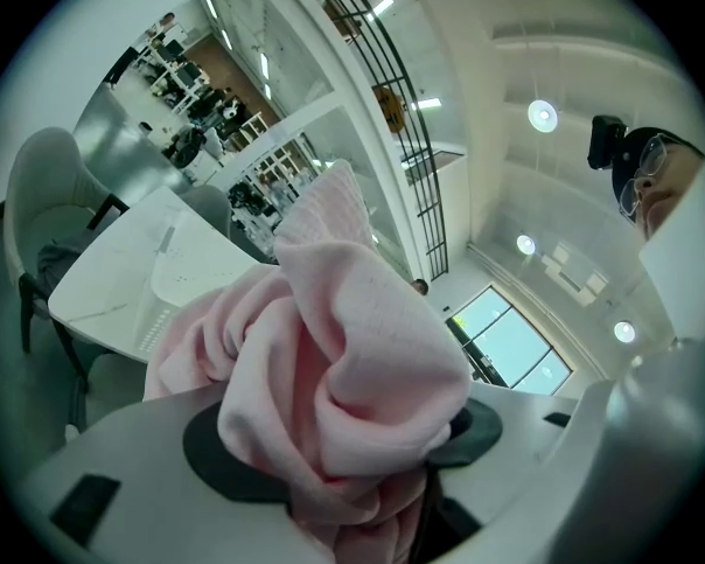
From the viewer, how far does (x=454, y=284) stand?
515.3 cm

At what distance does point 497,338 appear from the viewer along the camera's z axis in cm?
399.7

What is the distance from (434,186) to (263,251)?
379.2cm

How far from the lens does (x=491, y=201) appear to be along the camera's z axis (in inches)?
159.25

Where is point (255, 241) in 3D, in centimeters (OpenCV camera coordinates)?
(-178.0, -75.4, 294.3)

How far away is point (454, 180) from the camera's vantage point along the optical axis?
3.54 metres

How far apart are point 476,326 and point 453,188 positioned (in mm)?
3759

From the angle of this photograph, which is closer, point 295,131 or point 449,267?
point 295,131

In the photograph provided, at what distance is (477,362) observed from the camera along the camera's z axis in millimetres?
3891

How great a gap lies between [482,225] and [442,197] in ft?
6.79

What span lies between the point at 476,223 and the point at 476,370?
13.593 feet

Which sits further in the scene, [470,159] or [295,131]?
[470,159]

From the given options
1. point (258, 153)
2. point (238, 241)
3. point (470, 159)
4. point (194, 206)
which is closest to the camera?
point (194, 206)

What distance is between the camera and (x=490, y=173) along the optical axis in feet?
11.30

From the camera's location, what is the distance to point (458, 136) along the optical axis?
3242mm

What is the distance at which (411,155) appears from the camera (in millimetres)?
2813

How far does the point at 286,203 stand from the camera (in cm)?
244.4

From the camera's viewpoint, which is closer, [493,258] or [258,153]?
[258,153]

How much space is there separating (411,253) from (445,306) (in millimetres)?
2132

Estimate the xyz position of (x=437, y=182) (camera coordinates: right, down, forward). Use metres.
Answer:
(1.784, -2.084, 3.245)

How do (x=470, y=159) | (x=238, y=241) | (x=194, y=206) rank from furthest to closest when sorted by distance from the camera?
(x=470, y=159)
(x=238, y=241)
(x=194, y=206)

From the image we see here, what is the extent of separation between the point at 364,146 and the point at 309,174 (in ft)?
3.03

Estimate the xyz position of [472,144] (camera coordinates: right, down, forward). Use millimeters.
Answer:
(2710, -3099, 2952)
